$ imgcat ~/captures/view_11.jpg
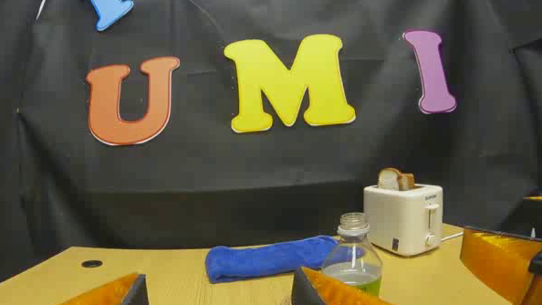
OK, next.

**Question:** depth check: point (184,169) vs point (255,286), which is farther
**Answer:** Point (184,169).

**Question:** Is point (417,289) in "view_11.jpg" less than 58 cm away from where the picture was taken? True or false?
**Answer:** True.

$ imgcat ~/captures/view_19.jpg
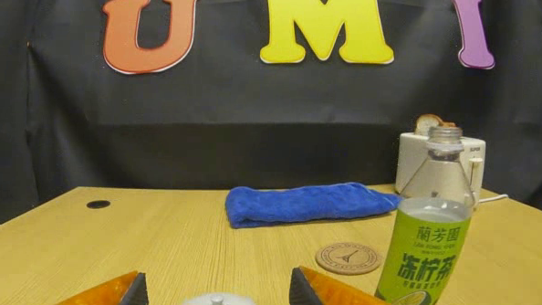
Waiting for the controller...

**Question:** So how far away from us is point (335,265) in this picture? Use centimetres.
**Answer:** 34 cm.

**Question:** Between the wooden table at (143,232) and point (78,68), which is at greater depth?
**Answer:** Point (78,68).

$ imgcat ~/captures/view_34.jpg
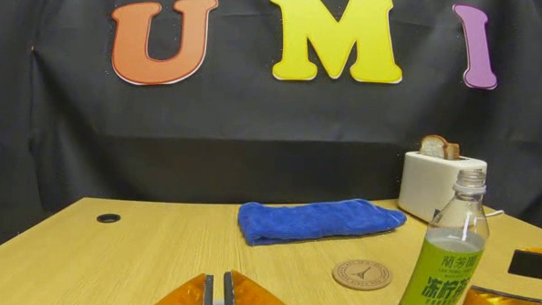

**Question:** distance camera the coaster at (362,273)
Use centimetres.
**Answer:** 38 cm.

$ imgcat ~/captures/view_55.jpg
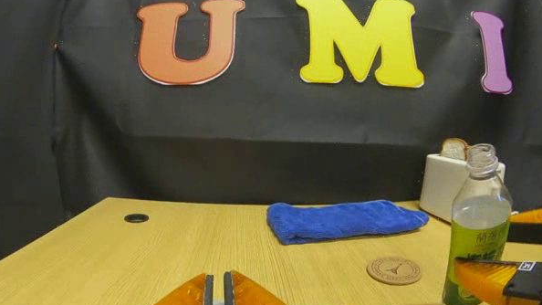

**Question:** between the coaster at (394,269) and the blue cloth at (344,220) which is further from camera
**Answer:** The blue cloth.

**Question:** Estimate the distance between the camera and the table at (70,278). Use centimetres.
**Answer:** 29 cm.

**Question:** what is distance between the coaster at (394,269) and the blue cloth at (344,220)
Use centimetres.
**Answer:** 19 cm.

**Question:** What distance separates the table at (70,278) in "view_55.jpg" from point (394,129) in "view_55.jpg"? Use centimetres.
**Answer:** 76 cm.

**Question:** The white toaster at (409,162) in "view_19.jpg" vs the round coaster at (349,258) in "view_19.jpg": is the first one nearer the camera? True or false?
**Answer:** False.

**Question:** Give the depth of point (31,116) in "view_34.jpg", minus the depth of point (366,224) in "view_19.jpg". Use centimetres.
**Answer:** 16 cm.

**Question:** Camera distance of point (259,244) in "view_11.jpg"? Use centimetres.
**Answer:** 75 cm.

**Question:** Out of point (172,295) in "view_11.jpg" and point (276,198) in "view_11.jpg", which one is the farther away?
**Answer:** Point (276,198) in "view_11.jpg".

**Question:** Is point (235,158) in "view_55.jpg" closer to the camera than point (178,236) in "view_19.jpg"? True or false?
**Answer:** False.

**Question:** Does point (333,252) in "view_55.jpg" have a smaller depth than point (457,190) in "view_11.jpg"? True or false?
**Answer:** True.

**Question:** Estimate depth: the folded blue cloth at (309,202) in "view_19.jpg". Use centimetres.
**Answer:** 54 cm.

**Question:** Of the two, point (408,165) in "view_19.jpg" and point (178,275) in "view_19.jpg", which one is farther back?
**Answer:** Point (408,165) in "view_19.jpg".

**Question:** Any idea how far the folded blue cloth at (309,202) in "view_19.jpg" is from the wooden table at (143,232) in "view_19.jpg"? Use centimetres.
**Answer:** 31 cm.

